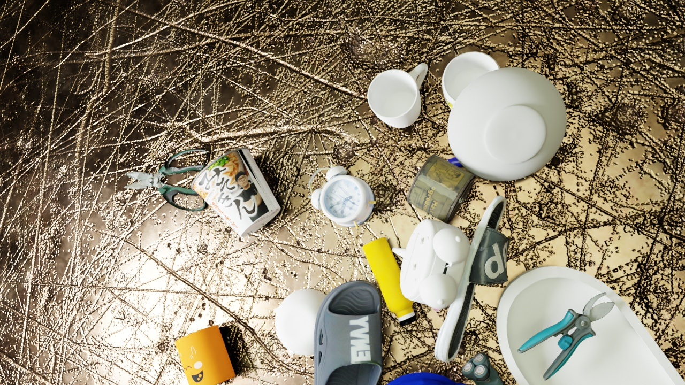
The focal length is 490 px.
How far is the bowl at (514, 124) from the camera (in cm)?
73.3
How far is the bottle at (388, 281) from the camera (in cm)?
80.8
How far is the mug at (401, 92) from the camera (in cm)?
81.7
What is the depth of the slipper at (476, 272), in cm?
73.7
